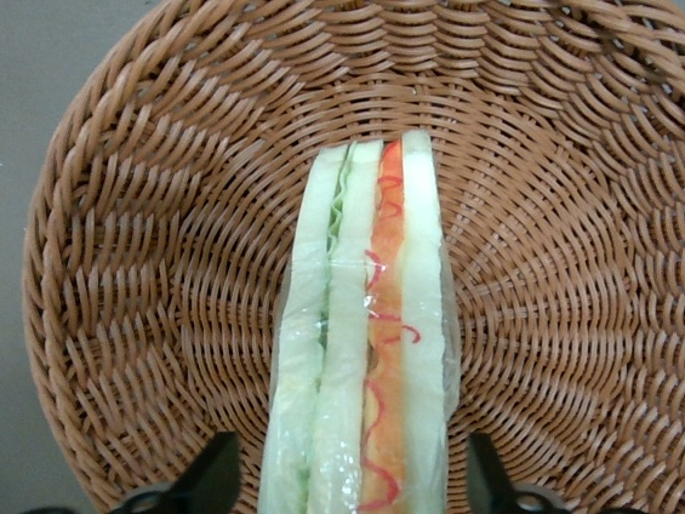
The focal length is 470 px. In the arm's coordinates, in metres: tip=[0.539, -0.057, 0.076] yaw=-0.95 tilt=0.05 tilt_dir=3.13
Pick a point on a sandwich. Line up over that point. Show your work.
Sandwich: at (358, 364)
Where the gripper would land: (356, 447)
Offset right in the image ≈ 0.003 m
Offset up in the image ≈ 0.038 m
Image right, in the arm's axes = (cos(yaw), sin(yaw)) = (cos(-0.95), sin(-0.95)) = (0.582, -0.813)
Image up, in the arm's axes = (-sin(yaw), cos(yaw)) = (0.813, 0.582)
Move = offset right * image right + offset up * image up = 0.003 * (0.582, -0.813) + 0.038 * (0.813, 0.582) = (0.033, 0.020) m
Target = tip + move = (0.539, -0.057) + (0.033, 0.020) = (0.572, -0.037) m
Length of the move = sqrt(0.033^2 + 0.020^2) = 0.039 m
Lined up before moving (within 0.02 m)? 0.039 >= 0.02, so no
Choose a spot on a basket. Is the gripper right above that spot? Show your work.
Basket: at (582, 303)
Where the gripper would land: (356, 447)
Offset right in the image ≈ 0.097 m
Offset up in the image ≈ 0.038 m
Image right, in the arm's axes = (cos(yaw), sin(yaw)) = (cos(-0.95), sin(-0.95)) = (0.582, -0.813)
Image up, in the arm's axes = (-sin(yaw), cos(yaw)) = (0.813, 0.582)
Move = offset right * image right + offset up * image up = 0.097 * (0.582, -0.813) + 0.038 * (0.813, 0.582) = (0.087, -0.057) m
Target = tip + move = (0.539, -0.057) + (0.087, -0.057) = (0.626, -0.114) m
Length of the move = sqrt(0.087^2 + (-0.057)^2) = 0.104 m
Lined up (within 0.02 m)? 0.104 >= 0.02, so no
